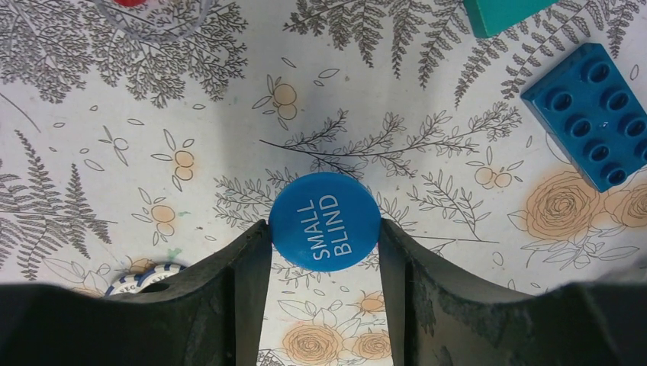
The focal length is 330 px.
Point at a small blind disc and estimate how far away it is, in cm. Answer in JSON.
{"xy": [323, 220], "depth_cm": 14.2}
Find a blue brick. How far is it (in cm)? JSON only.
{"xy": [591, 115], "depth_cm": 14.1}
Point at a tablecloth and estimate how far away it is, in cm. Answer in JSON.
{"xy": [115, 152], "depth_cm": 16.4}
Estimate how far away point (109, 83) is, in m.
0.150
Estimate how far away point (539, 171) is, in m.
0.163
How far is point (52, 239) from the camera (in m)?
0.188
